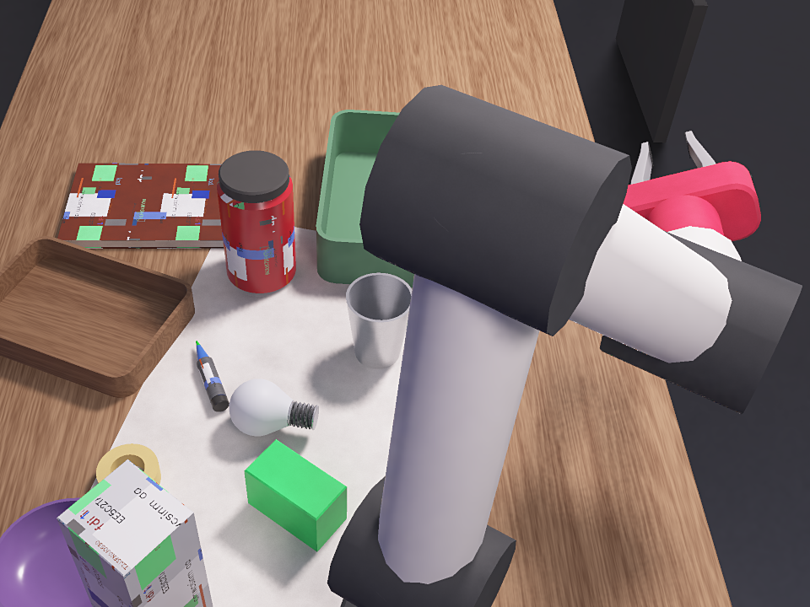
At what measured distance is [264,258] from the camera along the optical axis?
1049 mm

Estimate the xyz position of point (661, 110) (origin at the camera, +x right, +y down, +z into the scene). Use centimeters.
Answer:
(75.6, -57.0, 283.5)

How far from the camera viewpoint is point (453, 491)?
60.3 centimetres

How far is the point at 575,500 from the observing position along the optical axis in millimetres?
929

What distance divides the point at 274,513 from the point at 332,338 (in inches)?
9.25

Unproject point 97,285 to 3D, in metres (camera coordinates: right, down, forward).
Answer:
(-0.348, -0.021, 1.087)

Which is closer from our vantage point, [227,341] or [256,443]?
[256,443]

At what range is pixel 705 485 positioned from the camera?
2.072m

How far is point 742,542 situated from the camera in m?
1.980

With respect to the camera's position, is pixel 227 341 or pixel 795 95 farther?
pixel 795 95

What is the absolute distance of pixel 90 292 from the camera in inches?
42.48

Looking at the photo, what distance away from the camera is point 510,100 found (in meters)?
1.383

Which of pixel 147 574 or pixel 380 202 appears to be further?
pixel 147 574

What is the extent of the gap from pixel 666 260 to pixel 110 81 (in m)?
1.024

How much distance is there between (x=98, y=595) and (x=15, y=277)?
47.5 centimetres

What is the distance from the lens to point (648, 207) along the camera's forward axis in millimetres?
800

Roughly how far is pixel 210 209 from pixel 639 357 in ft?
2.149
